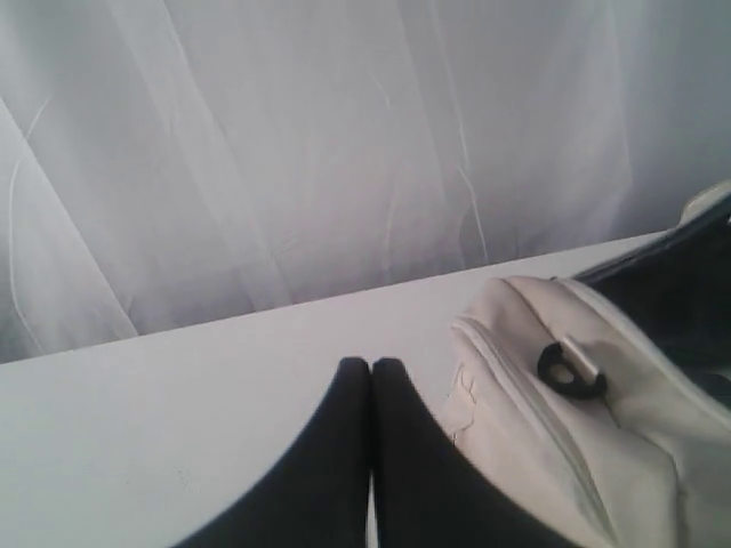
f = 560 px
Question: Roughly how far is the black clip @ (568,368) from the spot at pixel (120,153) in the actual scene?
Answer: Around 65.9 cm

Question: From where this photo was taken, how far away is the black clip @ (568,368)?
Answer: Around 30.4 cm

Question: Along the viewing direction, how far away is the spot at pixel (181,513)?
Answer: Around 51.7 cm

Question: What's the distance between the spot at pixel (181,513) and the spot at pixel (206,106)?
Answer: Around 47.5 cm

